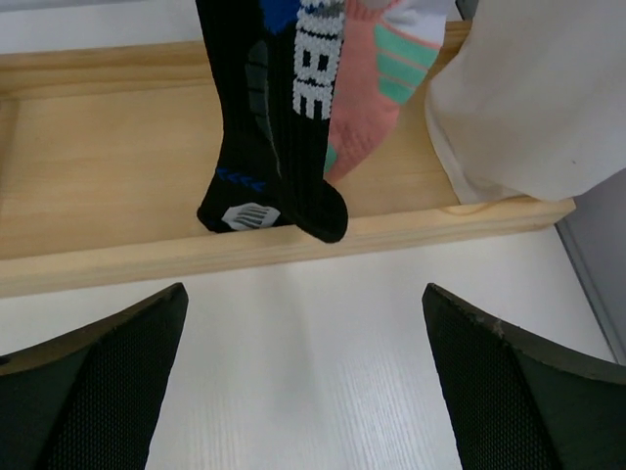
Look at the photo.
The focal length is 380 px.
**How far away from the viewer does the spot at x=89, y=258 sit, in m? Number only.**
0.30

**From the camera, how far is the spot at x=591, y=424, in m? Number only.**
0.06

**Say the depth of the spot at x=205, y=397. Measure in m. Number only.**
0.32

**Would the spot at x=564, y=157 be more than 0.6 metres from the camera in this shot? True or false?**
false

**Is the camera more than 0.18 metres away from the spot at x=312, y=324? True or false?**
true

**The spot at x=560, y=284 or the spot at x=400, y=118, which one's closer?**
spot at x=560, y=284

